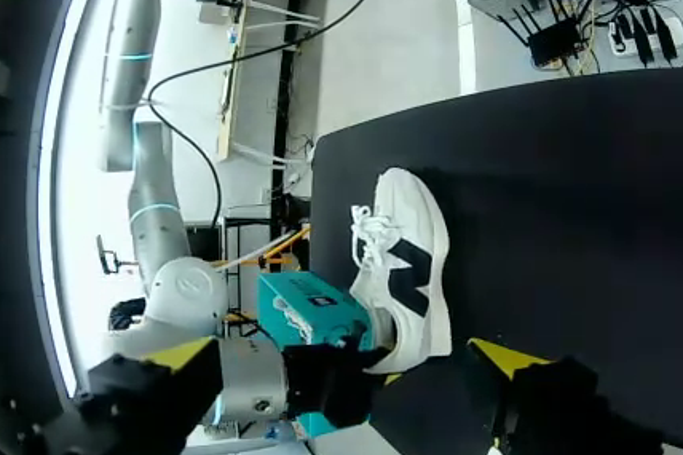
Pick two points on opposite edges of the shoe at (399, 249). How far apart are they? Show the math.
Actual span ≈ 28.8 cm
Edge pixels: (398, 169), (402, 371)
Span in pixels = √((402 − 398)² + (371 − 169)²) = 202 px
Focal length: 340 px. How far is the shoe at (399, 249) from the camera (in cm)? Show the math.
Depth = focal length × actual span ÷ span in pixels = 340 × 28.8 ÷ 202 = 48.5 cm
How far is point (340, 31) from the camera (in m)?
2.460
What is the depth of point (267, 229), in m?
3.478
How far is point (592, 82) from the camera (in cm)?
28.8
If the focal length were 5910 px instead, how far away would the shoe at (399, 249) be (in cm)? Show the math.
Depth = focal length × actual span ÷ span in pixels = 5910 × 28.8 ÷ 202 = 842.6 cm
